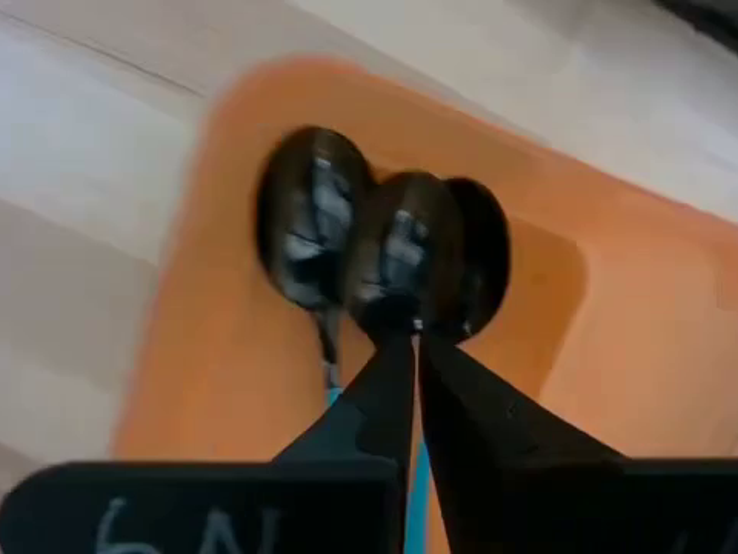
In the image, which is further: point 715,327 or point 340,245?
point 715,327

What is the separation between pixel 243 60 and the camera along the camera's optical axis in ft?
0.48

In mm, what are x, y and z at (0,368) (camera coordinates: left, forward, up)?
(116, 159, -29)

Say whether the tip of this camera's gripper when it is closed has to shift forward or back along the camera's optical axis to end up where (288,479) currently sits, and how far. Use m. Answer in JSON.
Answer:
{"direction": "back", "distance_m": 0.075}

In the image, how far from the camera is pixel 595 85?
6.21 inches

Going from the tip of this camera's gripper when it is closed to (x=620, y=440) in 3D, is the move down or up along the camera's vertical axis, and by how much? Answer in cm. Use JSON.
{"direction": "down", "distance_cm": 4.3}

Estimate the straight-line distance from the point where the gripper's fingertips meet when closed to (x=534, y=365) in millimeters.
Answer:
81

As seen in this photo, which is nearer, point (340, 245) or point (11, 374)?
point (340, 245)

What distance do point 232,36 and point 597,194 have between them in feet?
0.41

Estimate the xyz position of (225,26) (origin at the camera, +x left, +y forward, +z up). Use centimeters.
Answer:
(4.2, 14.6, 7.3)

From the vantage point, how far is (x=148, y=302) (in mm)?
159

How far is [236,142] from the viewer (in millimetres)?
152

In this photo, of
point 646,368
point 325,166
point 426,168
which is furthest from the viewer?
point 646,368

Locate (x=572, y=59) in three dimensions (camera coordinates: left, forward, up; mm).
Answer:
(-64, 156, 69)

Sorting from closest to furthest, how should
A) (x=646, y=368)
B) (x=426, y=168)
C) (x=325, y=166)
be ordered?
(x=325, y=166) < (x=426, y=168) < (x=646, y=368)

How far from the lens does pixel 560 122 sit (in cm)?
15.9

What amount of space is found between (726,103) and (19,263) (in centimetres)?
23.2

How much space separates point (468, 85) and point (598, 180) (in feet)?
0.18

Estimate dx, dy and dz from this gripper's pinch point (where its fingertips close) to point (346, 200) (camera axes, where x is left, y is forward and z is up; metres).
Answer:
(0.018, 0.026, 0.038)

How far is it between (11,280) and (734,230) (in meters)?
0.24

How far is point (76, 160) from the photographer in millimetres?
149

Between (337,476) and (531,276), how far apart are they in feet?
0.48

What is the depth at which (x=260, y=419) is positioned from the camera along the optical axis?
169 mm

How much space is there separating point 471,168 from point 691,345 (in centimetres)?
10.5

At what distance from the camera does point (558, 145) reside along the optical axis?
0.16 meters

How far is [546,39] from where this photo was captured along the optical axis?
154 mm

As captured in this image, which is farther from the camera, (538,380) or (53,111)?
(538,380)
